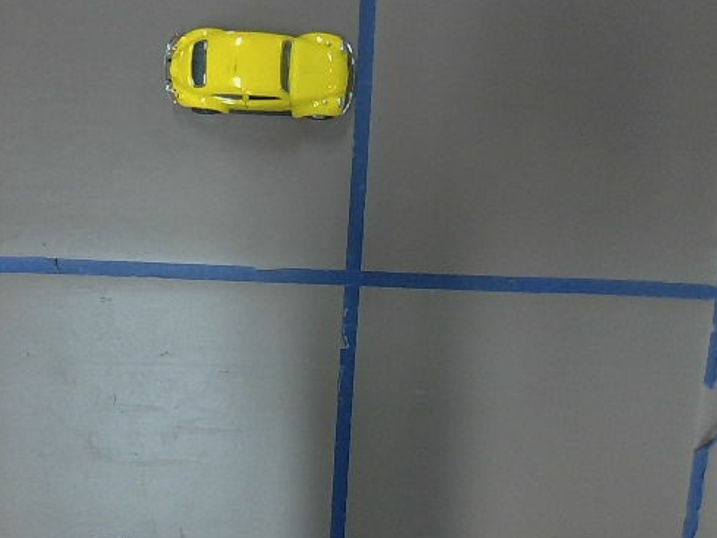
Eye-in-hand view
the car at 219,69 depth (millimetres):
392
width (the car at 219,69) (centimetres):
5
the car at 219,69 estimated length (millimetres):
113
